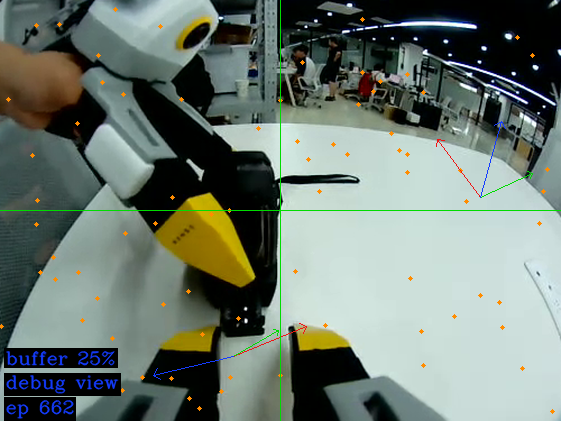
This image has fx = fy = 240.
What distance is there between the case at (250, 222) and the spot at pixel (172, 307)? 8.4 cm
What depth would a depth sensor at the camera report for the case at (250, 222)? 12.5 cm
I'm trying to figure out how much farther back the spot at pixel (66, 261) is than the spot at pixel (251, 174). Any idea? 2.9 cm
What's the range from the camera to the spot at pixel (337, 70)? 432.3 cm
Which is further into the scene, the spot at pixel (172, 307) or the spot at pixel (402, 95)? the spot at pixel (402, 95)
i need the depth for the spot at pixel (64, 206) 20.6 cm
